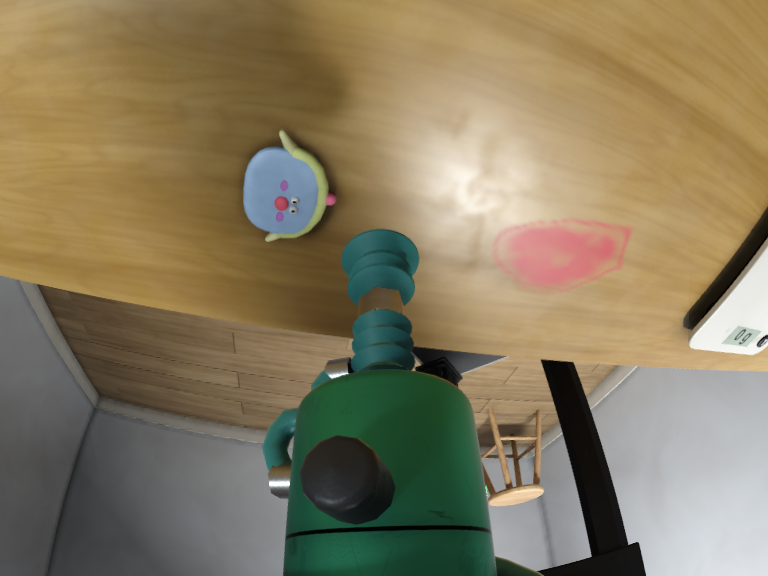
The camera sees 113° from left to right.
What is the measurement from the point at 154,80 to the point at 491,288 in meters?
0.206

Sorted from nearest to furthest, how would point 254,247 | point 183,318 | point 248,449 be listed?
point 254,247
point 183,318
point 248,449

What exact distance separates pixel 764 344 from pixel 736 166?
0.834 ft

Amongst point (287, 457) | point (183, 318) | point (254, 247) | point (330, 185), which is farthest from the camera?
point (183, 318)

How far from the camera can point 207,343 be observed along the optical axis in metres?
1.454

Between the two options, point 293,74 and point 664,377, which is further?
point 664,377

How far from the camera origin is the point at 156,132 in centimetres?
14.7

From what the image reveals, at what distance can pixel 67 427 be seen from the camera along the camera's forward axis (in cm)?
146.7

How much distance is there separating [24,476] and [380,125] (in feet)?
6.696

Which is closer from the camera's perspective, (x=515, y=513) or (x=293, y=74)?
(x=293, y=74)

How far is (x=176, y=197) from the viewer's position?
0.564ft

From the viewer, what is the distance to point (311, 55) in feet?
0.430

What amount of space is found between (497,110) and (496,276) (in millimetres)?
97

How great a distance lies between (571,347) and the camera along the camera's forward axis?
0.877ft

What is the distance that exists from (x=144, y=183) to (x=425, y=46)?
0.480 feet

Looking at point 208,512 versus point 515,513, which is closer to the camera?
point 208,512

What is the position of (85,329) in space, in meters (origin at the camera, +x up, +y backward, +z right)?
(-0.188, -1.397, -1.356)

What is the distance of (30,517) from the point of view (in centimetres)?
102.6

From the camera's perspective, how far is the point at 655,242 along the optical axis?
198 mm

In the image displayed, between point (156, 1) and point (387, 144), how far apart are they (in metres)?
0.119

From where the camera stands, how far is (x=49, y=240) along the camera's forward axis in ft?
0.599

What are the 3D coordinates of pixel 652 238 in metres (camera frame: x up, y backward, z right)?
(0.030, -0.196, 0.163)

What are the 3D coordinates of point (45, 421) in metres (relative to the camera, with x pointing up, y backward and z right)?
(-0.633, -1.272, -1.606)
